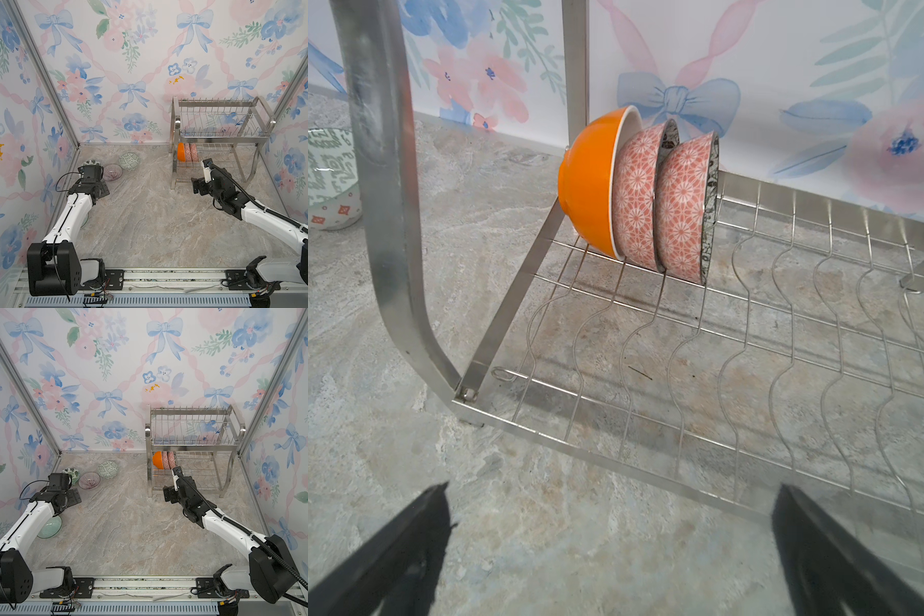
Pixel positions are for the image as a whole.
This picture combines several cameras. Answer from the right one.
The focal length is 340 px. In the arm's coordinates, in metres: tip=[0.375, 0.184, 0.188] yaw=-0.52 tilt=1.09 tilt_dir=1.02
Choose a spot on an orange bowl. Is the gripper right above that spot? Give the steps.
Orange bowl: pixel (591, 176)
Going straight down, the gripper lands at: (591, 546)
Error right in the picture: about -0.010 m
Error up in the picture: about 0.210 m
Picture right, in the arm's axes = (cos(yaw), sin(yaw)) = (cos(-0.52), sin(-0.52)) = (0.868, -0.497)
Picture up, in the arm's axes = (-sin(yaw), cos(yaw)) = (0.497, 0.868)
Move = error right * picture right + error up * picture up = -0.010 * (0.868, -0.497) + 0.210 * (0.497, 0.868) = (0.096, 0.187) m
Target = tip + move = (0.375, 0.184) + (0.096, 0.187) = (0.471, 0.371) m
Length of the move = sqrt(0.096^2 + 0.187^2) = 0.210 m
Lined up (within 0.02 m)? 0.210 >= 0.02, so no
